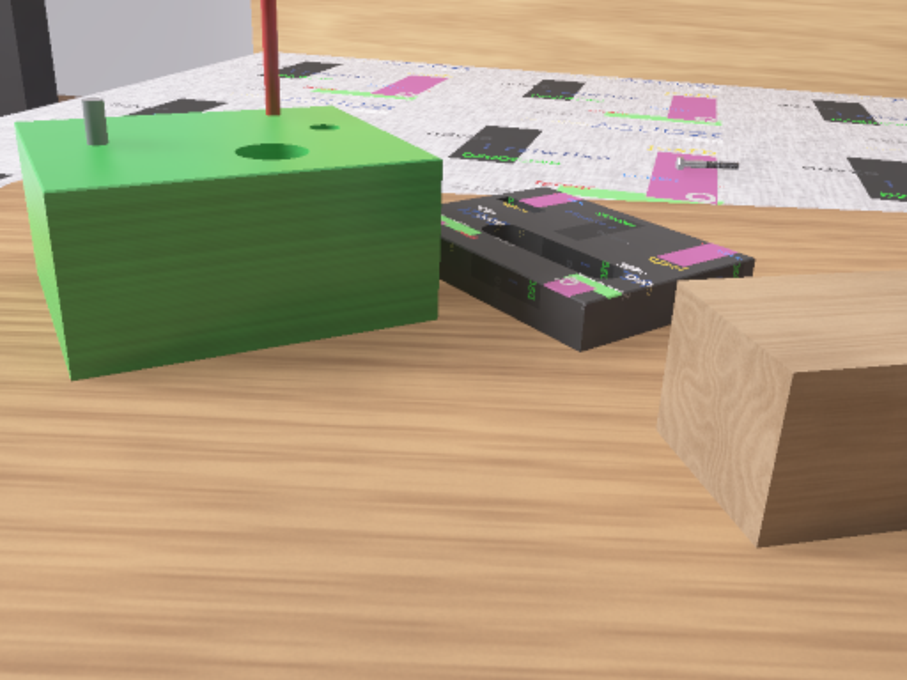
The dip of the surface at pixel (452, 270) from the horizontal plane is 90 degrees.
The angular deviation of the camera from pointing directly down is 66 degrees.
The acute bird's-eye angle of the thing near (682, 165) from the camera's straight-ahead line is 89 degrees.
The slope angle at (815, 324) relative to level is 0 degrees.
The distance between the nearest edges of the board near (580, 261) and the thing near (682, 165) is 13.0 centimeters.
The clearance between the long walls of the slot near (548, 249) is 1.5 centimeters.
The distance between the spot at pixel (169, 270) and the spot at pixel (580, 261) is 13.1 centimeters.
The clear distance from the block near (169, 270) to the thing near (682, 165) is 21.0 centimeters.
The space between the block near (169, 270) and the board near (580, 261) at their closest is 1.1 centimeters.
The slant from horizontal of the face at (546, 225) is 1 degree.
